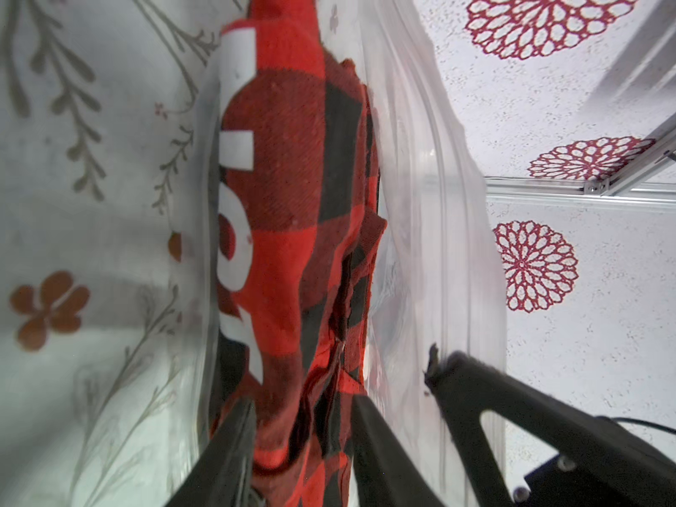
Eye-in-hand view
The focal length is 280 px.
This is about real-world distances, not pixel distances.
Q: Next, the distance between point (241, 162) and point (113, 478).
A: 10 cm.
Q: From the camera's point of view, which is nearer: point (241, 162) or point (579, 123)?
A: Point (241, 162).
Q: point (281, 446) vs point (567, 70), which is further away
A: Point (567, 70).
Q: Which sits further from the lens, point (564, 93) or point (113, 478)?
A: Point (564, 93).
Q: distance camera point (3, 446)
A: 5 cm.
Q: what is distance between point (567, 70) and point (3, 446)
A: 60 cm.
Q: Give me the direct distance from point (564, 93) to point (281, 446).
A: 59 cm.
